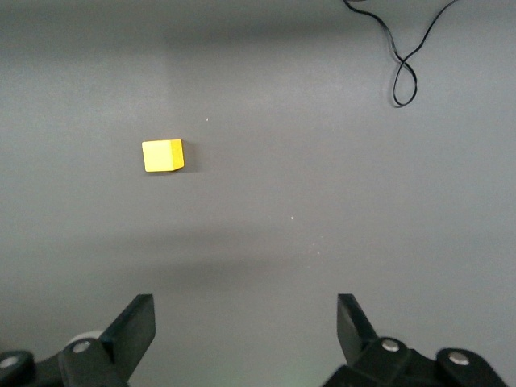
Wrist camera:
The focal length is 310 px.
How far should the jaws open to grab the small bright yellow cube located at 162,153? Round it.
0.07 meters
